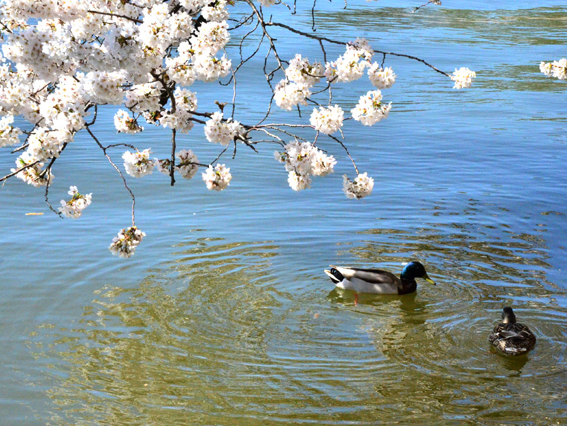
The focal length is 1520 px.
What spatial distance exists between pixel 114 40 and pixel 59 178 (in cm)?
1575

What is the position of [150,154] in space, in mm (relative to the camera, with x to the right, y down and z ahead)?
(-2324, -1025, 26587)

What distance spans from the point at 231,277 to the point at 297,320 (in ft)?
6.83

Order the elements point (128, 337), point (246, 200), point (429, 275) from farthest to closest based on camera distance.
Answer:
point (246, 200) > point (429, 275) > point (128, 337)

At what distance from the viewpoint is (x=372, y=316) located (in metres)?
17.2

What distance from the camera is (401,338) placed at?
16.0 m

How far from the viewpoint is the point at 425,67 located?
148 ft

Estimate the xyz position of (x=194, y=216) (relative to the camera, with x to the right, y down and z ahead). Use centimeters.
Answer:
(-131, 5, 2229)

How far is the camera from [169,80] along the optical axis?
1134cm

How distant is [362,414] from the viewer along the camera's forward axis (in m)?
12.9

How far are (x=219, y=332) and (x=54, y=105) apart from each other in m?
5.23

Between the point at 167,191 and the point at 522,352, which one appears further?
the point at 167,191

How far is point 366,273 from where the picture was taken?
17825mm

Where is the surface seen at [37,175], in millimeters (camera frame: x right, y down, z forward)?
(-1988, -303, 12289)

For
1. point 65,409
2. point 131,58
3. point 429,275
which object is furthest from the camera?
point 429,275

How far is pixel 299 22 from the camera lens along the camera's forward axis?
5381cm

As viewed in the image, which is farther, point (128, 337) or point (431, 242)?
point (431, 242)

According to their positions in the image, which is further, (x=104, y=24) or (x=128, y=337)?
(x=128, y=337)

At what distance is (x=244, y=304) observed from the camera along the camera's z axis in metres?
16.9

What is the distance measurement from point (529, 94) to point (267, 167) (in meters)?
15.0

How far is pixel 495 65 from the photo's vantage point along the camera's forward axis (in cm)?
4544

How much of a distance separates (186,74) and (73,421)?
3.46 metres

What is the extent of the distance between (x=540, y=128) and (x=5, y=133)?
22.9 metres
